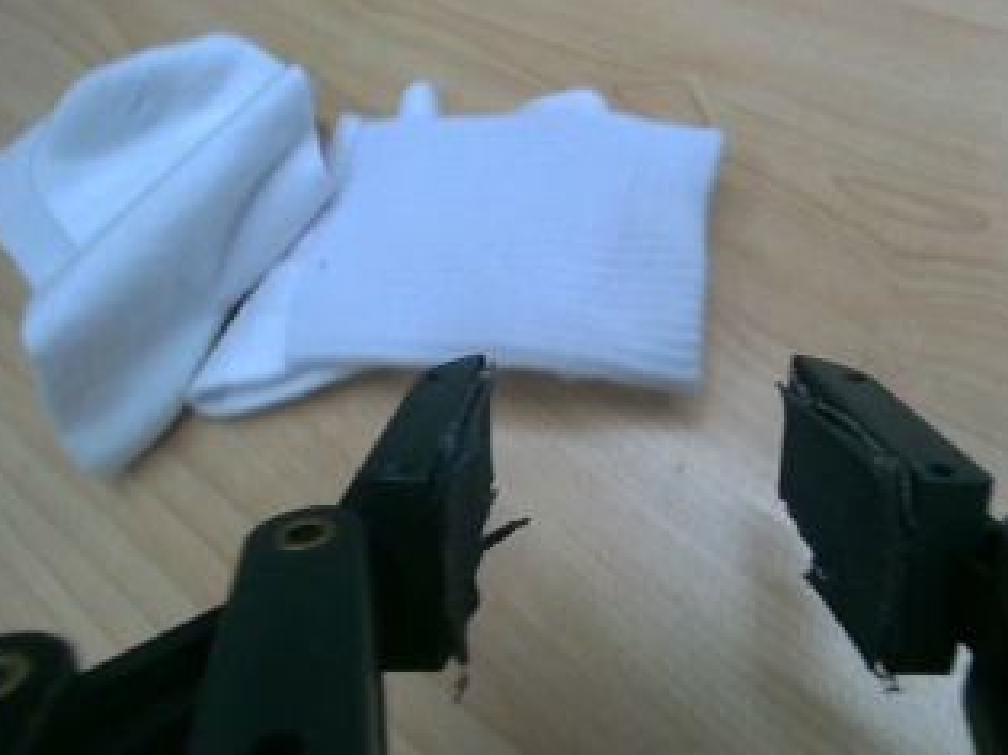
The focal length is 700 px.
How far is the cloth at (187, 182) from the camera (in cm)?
17.3
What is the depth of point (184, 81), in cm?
21.4
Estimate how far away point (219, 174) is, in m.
0.17
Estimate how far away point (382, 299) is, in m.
0.17
